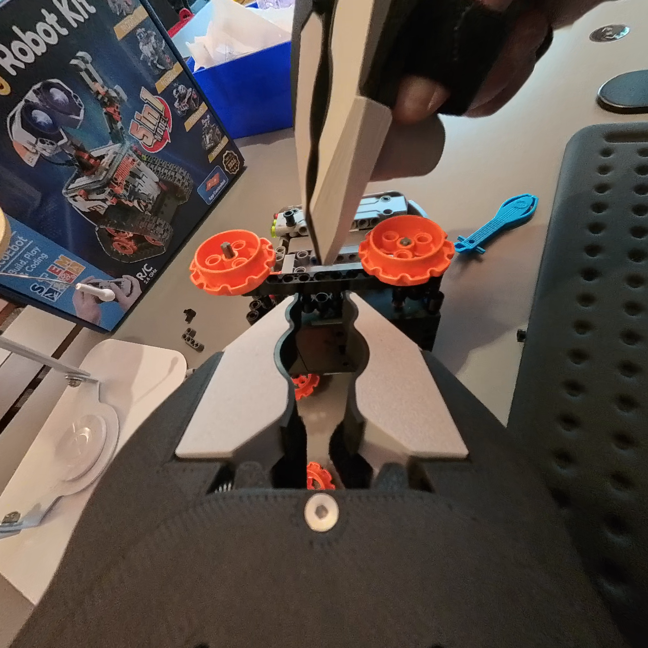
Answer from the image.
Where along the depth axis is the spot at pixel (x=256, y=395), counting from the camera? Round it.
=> 3in
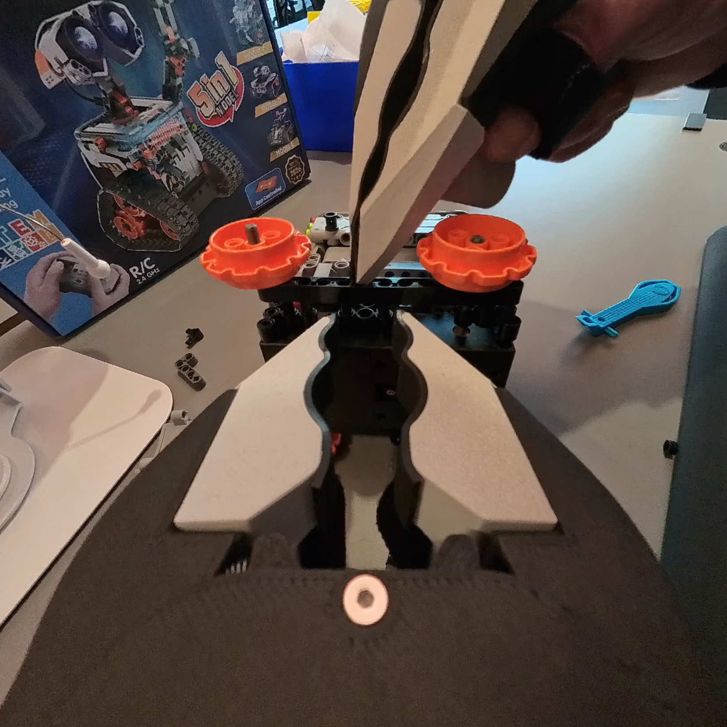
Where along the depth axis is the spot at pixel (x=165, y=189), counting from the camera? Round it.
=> 13in
